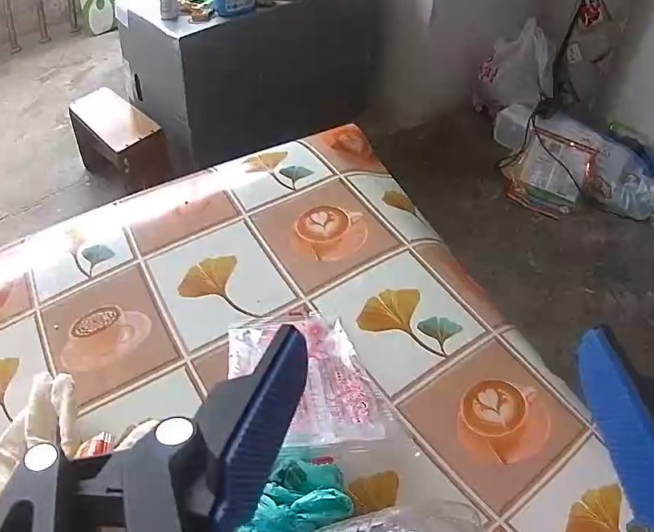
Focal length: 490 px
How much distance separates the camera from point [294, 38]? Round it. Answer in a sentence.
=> As far as I can tell, point [294, 38] is 102 cm from the camera.
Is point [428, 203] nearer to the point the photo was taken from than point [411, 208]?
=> No.
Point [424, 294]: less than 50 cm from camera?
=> Yes.
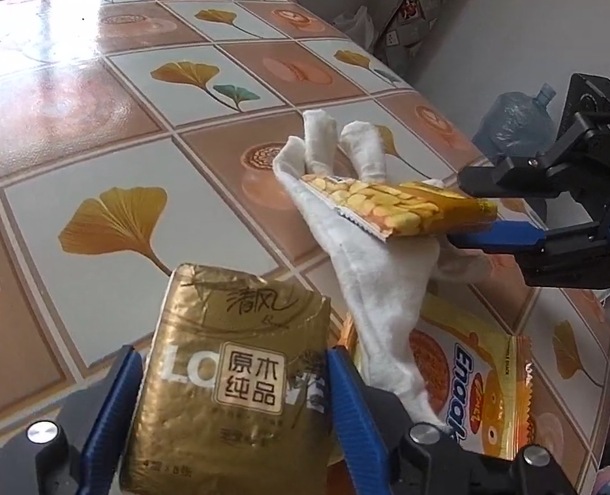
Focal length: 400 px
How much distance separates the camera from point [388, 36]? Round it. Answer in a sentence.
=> As far as I can tell, point [388, 36] is 146 cm from the camera.
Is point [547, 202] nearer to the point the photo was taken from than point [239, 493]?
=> No.
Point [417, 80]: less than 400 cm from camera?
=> Yes.
